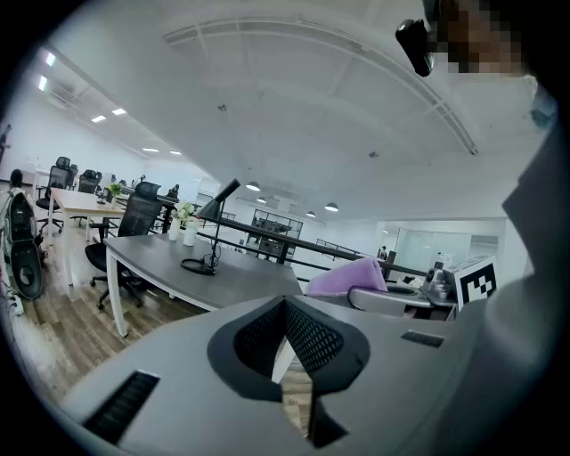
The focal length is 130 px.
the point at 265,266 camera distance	1.08 m
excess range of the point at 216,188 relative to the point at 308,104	3.28 m
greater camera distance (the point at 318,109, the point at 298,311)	the point at 318,109
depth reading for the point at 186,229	0.91 m
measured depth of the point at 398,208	3.69 m
